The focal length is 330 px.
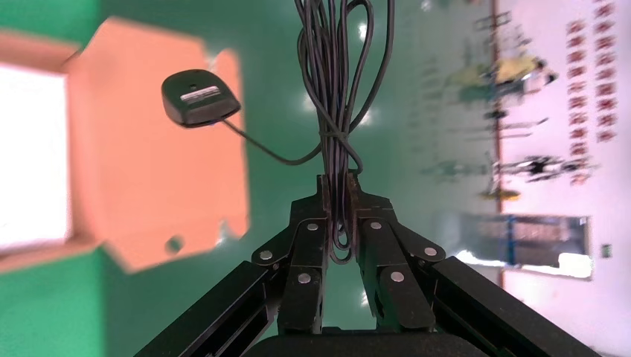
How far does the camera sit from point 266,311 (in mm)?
97

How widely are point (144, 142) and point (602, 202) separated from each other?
13.118 feet

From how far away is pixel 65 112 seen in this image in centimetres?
40.6

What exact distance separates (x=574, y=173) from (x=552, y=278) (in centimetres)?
109.1

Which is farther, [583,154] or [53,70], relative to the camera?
[583,154]

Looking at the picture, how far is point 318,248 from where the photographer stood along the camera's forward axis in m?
0.104

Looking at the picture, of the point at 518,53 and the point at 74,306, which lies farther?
the point at 518,53

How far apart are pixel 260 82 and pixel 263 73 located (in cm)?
2.4

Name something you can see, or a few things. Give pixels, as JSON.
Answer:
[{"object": "mouse", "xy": [199, 97]}]

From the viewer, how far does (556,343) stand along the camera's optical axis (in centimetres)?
6.9

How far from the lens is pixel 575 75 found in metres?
3.189

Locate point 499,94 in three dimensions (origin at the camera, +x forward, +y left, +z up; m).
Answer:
(3.512, -1.982, 0.960)

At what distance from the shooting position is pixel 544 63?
3.317m

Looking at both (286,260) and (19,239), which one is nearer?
(286,260)

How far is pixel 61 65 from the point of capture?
401 mm

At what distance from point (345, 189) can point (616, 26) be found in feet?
14.043

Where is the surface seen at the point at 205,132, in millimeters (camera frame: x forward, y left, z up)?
(501, 173, 76)

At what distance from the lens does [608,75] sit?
3.059m
